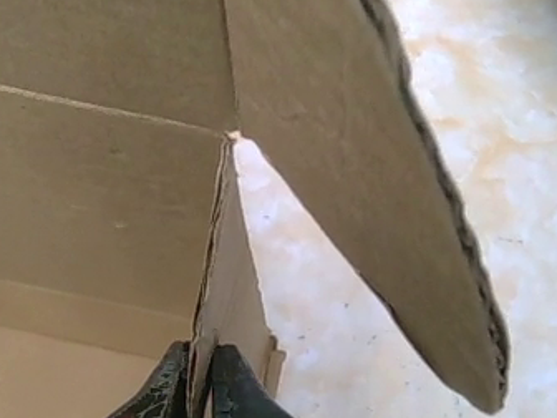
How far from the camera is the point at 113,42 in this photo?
0.140m

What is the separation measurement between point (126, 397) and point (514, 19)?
32.1 cm

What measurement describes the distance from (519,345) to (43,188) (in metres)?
0.240

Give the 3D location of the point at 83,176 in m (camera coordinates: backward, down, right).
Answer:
(-0.190, -0.010, -0.058)

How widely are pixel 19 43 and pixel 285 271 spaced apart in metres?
0.222

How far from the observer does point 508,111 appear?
391 millimetres

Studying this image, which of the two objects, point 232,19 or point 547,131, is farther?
point 547,131

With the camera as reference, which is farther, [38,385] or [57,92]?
[38,385]

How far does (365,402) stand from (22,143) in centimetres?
20.8

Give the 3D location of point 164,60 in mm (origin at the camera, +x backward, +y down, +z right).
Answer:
(-142, -32, -25)

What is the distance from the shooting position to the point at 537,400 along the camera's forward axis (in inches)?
12.30

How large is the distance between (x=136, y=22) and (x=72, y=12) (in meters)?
0.014

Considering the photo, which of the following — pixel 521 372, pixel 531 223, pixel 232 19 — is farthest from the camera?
pixel 531 223

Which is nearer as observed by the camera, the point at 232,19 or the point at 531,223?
the point at 232,19

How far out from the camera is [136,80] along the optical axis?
149 mm

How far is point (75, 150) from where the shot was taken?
0.179m

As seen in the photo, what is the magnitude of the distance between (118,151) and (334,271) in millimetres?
191

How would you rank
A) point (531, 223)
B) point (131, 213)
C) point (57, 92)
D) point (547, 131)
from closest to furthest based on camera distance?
point (57, 92) → point (131, 213) → point (531, 223) → point (547, 131)

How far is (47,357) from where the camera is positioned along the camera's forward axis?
1.076 feet

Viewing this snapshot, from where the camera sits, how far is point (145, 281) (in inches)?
9.83

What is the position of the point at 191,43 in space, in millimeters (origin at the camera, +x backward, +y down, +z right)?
(-137, -34, -18)

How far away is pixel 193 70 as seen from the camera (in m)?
0.144

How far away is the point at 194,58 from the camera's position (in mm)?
140
